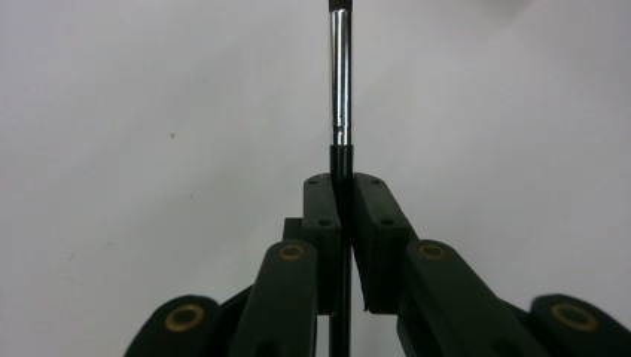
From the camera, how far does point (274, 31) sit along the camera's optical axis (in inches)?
7.31

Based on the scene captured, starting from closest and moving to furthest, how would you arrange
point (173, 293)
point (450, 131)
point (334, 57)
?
point (334, 57), point (173, 293), point (450, 131)

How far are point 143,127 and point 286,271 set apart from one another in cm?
14.7

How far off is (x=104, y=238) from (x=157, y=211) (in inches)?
1.10

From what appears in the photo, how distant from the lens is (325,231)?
0.07 meters

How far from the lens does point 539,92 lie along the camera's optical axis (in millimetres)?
188

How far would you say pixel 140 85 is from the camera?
17.5 centimetres

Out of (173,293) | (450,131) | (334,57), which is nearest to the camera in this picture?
(334,57)

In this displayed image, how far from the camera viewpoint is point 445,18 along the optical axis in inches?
7.61

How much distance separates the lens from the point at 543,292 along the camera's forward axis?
168 mm

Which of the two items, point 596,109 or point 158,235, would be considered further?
point 596,109

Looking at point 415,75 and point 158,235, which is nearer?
point 158,235

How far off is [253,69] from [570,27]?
19.5cm

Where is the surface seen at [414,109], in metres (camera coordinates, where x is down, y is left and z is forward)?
(-0.039, -0.056, 0.182)

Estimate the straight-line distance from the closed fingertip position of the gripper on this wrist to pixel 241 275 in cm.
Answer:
7.7

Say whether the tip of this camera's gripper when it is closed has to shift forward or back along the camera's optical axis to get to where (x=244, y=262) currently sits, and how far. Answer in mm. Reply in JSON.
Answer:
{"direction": "forward", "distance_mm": 48}

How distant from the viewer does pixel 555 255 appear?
0.564 ft

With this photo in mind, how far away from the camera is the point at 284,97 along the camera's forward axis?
179mm

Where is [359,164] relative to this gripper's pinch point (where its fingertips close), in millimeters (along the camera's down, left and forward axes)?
(-15, -14, 61)

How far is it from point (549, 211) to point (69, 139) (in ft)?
0.85

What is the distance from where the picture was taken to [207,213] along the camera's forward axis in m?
0.17

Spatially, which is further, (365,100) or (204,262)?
(365,100)

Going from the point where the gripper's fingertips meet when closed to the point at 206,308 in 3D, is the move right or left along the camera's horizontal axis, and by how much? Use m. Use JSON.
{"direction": "left", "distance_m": 0.029}

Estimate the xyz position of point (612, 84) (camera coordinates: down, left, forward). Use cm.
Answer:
(-5.7, -17.7, 19.2)

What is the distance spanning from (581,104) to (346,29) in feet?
0.59

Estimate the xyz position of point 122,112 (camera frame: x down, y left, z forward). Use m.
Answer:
(-0.036, 0.103, 0.172)

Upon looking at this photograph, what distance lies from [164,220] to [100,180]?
0.130 feet
